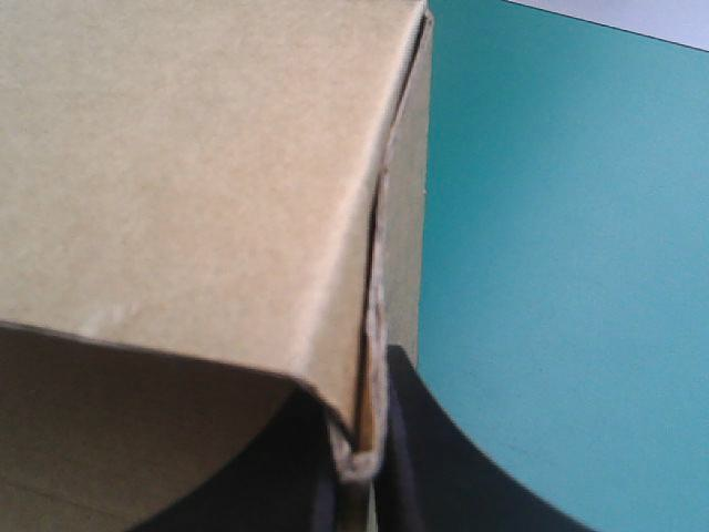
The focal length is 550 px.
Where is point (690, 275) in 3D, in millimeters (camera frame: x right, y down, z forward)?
(172, 18, 282)

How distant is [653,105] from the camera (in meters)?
0.355

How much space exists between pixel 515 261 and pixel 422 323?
2.49 inches

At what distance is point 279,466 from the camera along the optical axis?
0.242ft

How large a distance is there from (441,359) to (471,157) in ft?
0.454

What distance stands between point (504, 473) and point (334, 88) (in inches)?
2.93

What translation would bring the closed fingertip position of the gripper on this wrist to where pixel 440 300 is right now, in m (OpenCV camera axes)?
(0.045, 0.000, 0.169)

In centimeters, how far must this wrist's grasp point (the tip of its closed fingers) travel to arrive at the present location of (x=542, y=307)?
18.6

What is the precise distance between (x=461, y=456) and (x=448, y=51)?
0.380 metres

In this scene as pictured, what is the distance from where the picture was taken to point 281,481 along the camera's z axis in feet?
0.229

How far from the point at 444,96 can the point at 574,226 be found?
13.4 centimetres

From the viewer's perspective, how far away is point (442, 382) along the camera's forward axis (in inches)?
10.43

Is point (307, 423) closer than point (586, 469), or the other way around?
point (307, 423)

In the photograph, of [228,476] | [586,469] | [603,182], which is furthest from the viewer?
[603,182]

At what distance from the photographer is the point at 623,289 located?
11.09 inches

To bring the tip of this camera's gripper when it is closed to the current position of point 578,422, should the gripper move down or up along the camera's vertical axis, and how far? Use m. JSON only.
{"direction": "down", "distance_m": 0.049}

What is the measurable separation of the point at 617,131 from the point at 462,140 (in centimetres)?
9.5

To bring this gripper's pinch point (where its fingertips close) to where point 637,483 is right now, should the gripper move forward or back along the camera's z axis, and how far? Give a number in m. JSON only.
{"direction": "forward", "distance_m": 0.107}

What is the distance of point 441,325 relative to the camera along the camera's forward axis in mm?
283

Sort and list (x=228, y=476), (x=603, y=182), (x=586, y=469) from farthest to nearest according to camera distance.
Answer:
(x=603, y=182)
(x=586, y=469)
(x=228, y=476)

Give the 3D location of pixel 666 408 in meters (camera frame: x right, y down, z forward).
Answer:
(0.139, 0.075, 0.246)

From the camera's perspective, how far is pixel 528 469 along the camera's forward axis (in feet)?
0.781

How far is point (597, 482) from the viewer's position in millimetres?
232

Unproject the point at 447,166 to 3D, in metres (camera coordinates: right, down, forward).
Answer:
(0.059, -0.046, 0.346)

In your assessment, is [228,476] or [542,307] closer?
[228,476]

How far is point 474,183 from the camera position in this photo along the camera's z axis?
13.21 inches

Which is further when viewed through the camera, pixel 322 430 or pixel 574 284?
pixel 574 284
